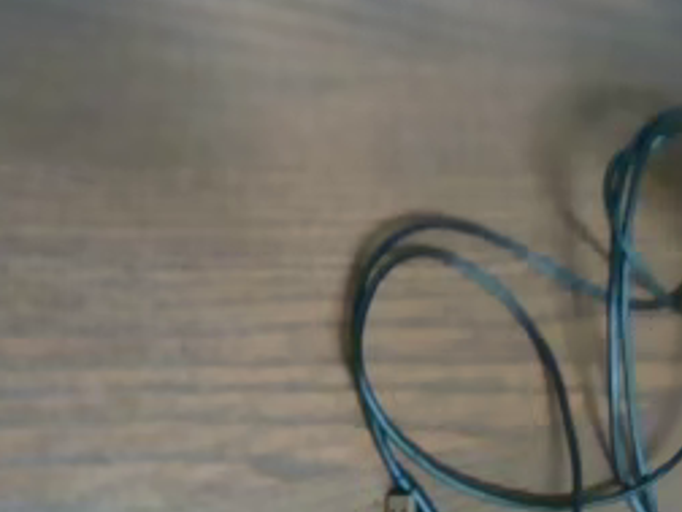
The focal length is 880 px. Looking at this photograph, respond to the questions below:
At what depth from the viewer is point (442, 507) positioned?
38.1cm

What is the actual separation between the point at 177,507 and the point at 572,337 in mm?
203

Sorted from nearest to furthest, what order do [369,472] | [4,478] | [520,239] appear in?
[4,478], [369,472], [520,239]

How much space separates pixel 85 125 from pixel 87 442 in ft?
0.405

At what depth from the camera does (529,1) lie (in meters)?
0.481

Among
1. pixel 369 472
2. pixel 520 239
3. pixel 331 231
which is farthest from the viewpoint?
pixel 520 239

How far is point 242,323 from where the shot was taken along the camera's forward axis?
1.228ft

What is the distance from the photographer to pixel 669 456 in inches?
16.99

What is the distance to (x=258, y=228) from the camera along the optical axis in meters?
0.389

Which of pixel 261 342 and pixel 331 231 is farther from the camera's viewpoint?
pixel 331 231

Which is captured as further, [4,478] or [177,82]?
[177,82]

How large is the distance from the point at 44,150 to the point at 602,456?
0.279 meters

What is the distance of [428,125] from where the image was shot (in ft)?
1.425

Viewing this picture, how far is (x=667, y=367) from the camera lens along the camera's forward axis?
447 millimetres

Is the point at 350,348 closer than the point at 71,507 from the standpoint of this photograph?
No

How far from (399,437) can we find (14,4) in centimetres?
23.0

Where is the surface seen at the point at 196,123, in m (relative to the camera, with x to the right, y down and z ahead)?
(-0.058, -0.055, 0.393)

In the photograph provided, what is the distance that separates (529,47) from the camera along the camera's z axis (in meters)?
0.472

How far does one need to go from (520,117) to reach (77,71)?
0.685 feet

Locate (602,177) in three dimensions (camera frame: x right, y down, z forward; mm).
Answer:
(142, -44, 466)

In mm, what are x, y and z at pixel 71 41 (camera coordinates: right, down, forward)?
(-103, -84, 384)

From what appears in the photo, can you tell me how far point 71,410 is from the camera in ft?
1.128

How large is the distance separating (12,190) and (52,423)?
0.288 ft
